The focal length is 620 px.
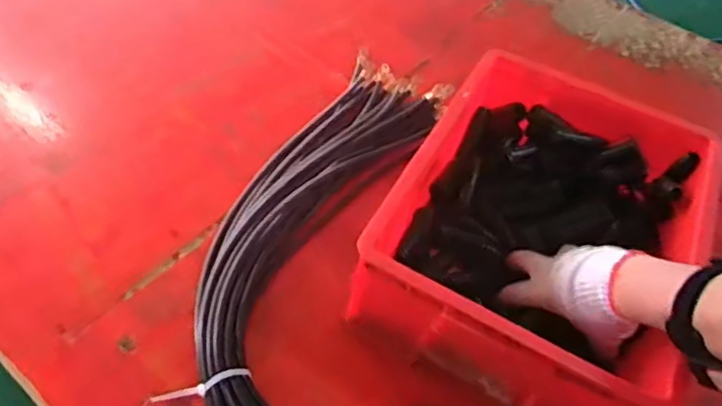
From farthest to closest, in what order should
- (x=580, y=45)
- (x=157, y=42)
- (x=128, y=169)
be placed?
1. (x=580, y=45)
2. (x=157, y=42)
3. (x=128, y=169)

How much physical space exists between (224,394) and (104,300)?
185 millimetres

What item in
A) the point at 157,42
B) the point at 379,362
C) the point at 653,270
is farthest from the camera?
the point at 157,42

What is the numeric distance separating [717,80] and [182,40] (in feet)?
3.049

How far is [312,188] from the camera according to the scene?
0.781 meters

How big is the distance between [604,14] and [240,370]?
96.3cm

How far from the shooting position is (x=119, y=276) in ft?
2.275

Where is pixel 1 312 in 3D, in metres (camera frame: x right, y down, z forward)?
(-0.376, 0.114, 0.634)

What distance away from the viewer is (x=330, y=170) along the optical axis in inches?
31.78

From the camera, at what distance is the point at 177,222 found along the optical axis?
0.765 m

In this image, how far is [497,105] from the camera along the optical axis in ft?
2.803

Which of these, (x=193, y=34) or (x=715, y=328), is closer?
(x=715, y=328)

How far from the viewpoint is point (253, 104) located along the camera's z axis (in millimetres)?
932

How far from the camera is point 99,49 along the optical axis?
945mm

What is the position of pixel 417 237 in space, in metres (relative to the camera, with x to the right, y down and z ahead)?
(0.068, 0.041, 0.780)

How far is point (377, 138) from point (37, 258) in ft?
1.491

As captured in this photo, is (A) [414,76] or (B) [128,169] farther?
(A) [414,76]

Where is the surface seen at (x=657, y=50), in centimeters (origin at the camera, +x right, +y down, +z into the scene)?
(53.9, -28.0, 117.0)

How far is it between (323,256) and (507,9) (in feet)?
2.366

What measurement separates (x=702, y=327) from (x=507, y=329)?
15.0cm

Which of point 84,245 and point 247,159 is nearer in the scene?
point 84,245

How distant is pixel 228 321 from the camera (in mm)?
642

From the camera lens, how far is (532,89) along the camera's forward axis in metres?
0.839
